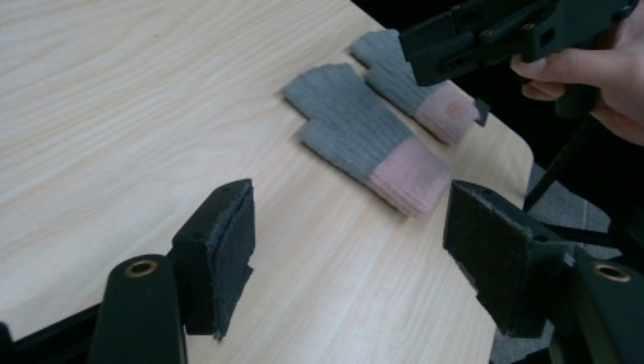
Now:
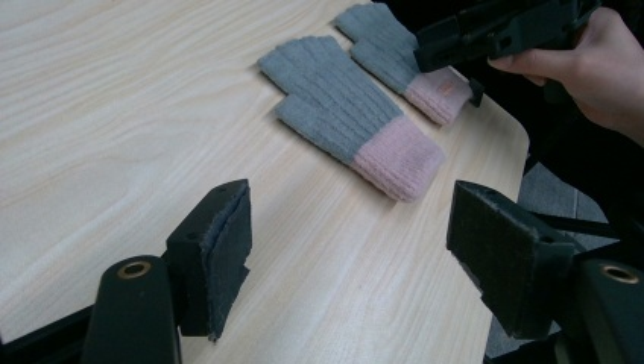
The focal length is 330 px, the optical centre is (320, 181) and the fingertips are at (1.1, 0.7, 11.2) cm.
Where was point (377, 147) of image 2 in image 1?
[390, 167]
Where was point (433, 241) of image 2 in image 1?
[442, 253]
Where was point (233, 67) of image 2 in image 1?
[260, 94]
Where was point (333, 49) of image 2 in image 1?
[349, 75]
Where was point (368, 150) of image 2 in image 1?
[382, 170]
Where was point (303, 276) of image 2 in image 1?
[325, 285]
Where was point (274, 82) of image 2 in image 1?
[297, 108]
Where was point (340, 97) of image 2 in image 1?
[357, 121]
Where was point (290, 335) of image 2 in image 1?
[316, 337]
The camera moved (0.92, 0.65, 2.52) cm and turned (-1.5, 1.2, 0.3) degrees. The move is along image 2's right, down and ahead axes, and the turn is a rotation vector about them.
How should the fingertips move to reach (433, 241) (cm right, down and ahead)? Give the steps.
Same point in image 1: (442, 253)
Lens distortion: small
Corrected for the turn = (442, 253) rotated by (1.5, -1.2, -0.3) degrees = (434, 243)
Shift in y = 243 - 241 = 2 px, too small to triangulate
Depth ~ 23.9 cm
Right of the camera = (x - centre x) * depth / focal length = (433 - 320) * 23.9 / 330 = 8.2 cm
Down from the camera = (y - centre y) * depth / focal length = (241 - 181) * 23.9 / 330 = 4.3 cm
Offset = (right, down, depth) - fingertips = (8.2, 4.3, 23.9) - (1.1, 0.7, 11.2) = (7.1, 3.6, 12.7) cm
Between the fingers? no
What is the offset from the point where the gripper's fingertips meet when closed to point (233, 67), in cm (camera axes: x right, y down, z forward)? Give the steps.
Same point in image 1: (260, 94)
Lens distortion: small
Corrected for the turn = (260, 94) rotated by (1.5, -1.2, -0.3) degrees = (252, 85)
Shift in x = 252 - 233 = 19 px
Pixels from centre = 252 - 320 = -68 px
Depth = (focal length * move right - pixels from centre * move ahead) / shift = (330 * 0.92 - (-68) * 2.52) / 19 = (303.6 - (-171.36)) / 19 = 474.96 / 19 = 25.0 cm
Right of the camera = (x - centre x) * depth / focal length = (233 - 320) * 25.0 / 330 = -6.6 cm
Down from the camera = (y - centre y) * depth / focal length = (67 - 181) * 25.0 / 330 = -8.6 cm
Offset = (right, down, depth) - fingertips = (-6.6, -8.6, 25.0) - (1.1, 0.7, 11.2) = (-7.7, -9.3, 13.8) cm
Between the fingers? no
